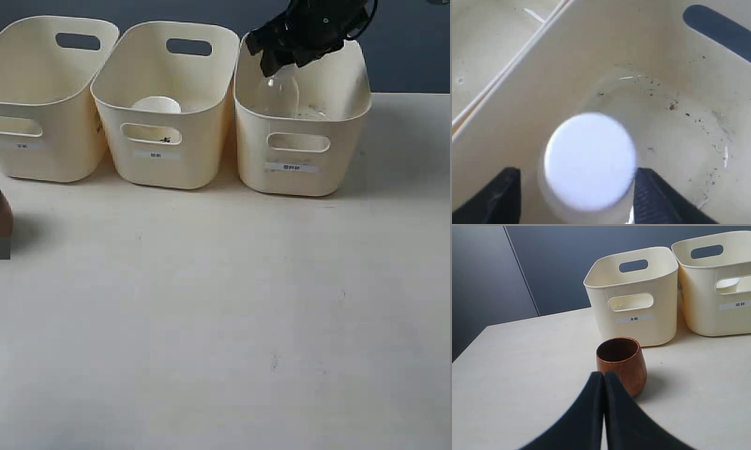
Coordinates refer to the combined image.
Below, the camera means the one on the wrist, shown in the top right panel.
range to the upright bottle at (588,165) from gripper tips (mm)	10
